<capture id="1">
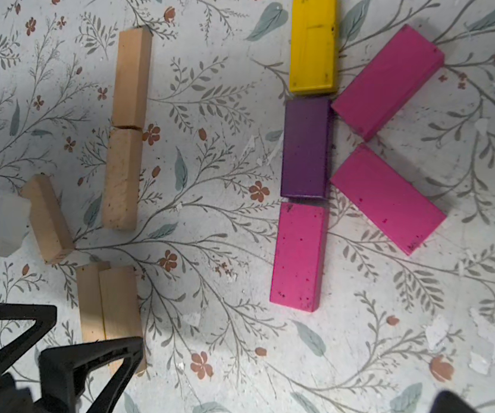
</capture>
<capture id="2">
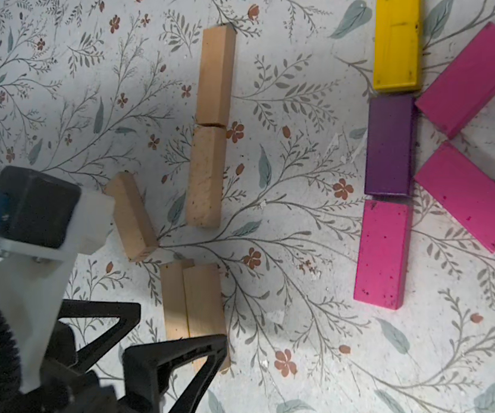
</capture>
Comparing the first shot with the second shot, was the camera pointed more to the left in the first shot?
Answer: No.
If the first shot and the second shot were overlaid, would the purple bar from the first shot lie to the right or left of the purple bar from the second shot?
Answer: Left.
